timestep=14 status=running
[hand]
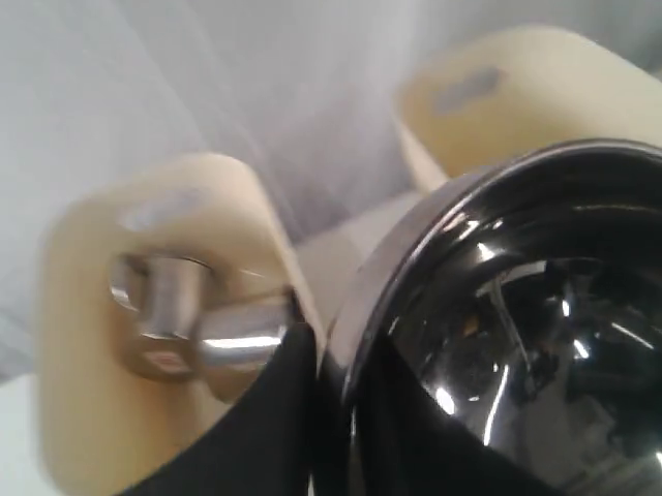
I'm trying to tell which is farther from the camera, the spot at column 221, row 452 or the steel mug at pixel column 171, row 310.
the steel mug at pixel column 171, row 310

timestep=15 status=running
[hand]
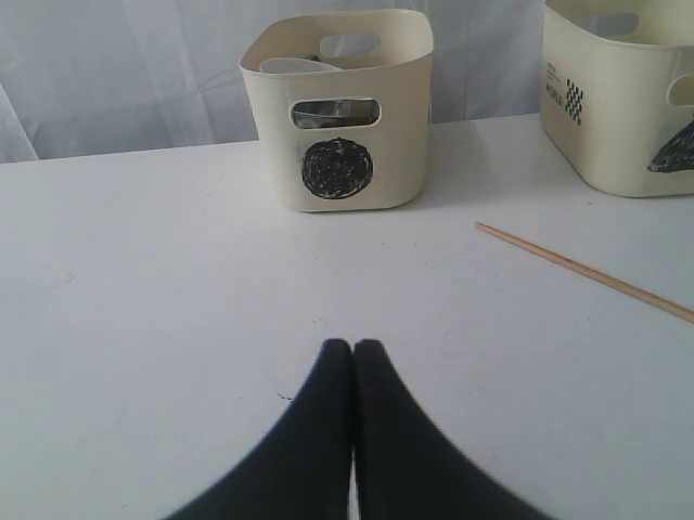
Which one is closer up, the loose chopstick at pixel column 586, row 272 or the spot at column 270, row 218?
the loose chopstick at pixel column 586, row 272

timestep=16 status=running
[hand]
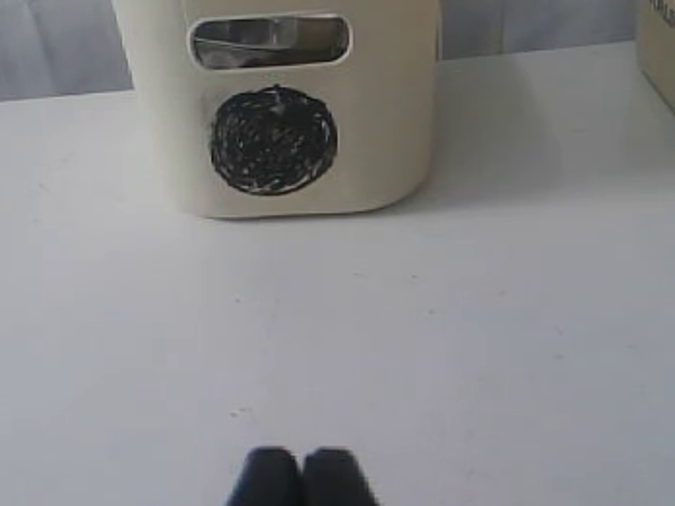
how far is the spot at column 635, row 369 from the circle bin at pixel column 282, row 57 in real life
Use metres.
0.220 meters

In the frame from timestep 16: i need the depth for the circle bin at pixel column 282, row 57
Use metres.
0.473 meters

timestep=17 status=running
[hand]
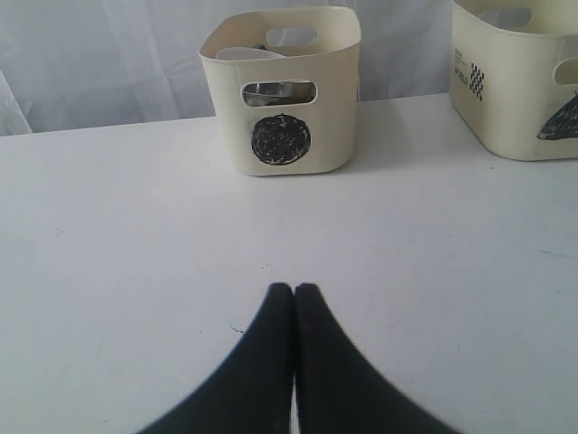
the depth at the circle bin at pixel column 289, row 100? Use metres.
0.473 meters

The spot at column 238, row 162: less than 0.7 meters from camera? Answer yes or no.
yes

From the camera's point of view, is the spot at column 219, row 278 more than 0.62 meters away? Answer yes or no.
no

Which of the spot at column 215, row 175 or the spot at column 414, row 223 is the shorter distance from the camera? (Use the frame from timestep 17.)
the spot at column 414, row 223

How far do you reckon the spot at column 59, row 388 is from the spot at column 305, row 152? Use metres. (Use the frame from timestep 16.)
0.175 meters

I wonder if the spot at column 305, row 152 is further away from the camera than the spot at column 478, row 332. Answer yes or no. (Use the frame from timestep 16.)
yes

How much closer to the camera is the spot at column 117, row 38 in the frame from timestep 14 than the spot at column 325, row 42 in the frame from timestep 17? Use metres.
0.248 meters

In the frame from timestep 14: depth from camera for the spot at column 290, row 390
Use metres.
0.086 meters

